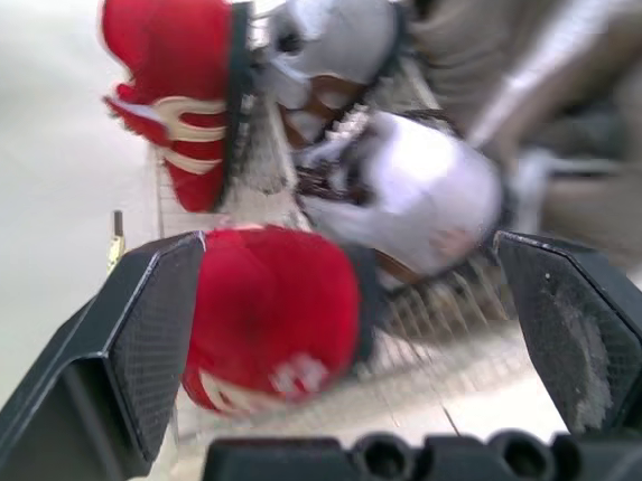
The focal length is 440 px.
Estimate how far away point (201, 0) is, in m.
0.207
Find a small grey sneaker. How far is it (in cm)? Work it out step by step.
Pixel: (335, 35)
Edges: (266, 59), (385, 74)
Size in pixels = √((385 − 266)² + (74 − 59)²) = 120 px
Actual size ≈ 6.5 cm
Depth = focal length × actual size ÷ size in pixels = 440 × 6.5 ÷ 120 = 23.8 cm
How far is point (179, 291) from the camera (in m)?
0.086
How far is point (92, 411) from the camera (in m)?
0.061
